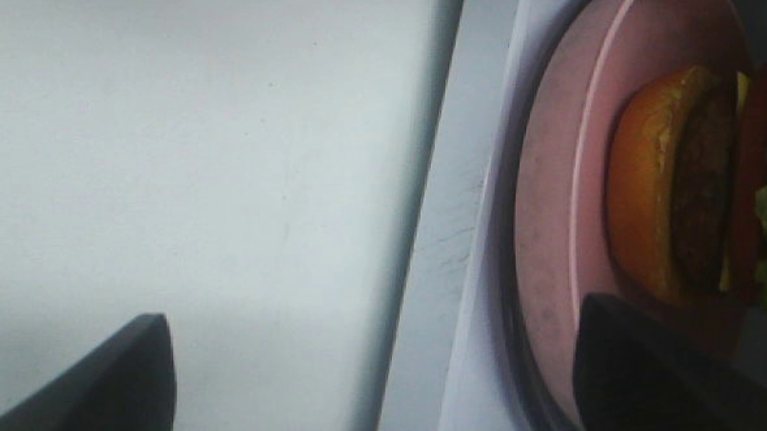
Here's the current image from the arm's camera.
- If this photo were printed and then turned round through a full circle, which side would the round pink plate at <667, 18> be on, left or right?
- Right
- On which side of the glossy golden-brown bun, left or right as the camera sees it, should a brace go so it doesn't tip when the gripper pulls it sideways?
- Left
